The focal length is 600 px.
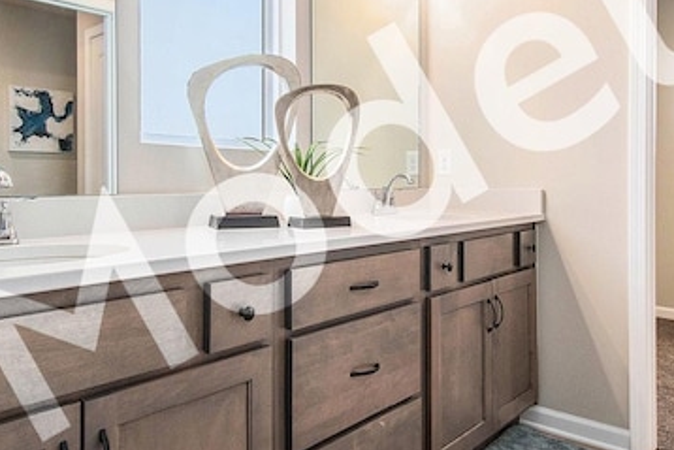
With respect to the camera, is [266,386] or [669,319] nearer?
[266,386]

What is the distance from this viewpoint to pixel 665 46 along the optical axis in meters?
4.41

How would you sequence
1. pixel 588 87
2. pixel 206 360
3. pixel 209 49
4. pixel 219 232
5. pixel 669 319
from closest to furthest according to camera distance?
1. pixel 206 360
2. pixel 219 232
3. pixel 209 49
4. pixel 588 87
5. pixel 669 319

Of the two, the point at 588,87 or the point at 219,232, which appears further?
the point at 588,87

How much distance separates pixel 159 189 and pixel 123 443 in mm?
867

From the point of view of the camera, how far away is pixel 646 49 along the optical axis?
2231 millimetres

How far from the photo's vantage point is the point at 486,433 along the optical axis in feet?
7.09

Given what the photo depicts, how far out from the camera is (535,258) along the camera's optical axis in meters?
2.53

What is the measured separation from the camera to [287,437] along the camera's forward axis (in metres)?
1.39

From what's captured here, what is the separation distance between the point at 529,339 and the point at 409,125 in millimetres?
1057

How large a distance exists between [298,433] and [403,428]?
445mm

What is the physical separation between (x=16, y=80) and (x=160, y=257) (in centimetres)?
71

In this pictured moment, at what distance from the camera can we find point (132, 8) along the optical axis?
5.48 feet

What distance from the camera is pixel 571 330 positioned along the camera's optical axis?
2.49m

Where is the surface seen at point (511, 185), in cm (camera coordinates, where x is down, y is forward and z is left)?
(-18, 262, -75)

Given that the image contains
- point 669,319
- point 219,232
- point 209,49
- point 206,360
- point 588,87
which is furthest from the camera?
point 669,319

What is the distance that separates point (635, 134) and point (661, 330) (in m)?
2.45

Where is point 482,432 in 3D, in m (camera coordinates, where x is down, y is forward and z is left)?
(0.70, 2.13, -0.50)

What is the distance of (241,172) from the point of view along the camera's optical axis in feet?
6.03

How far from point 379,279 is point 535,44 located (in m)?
1.43

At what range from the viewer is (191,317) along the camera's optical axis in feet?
3.87

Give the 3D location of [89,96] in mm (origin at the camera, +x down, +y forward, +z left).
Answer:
(-350, 1586, 673)

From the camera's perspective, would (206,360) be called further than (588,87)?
No
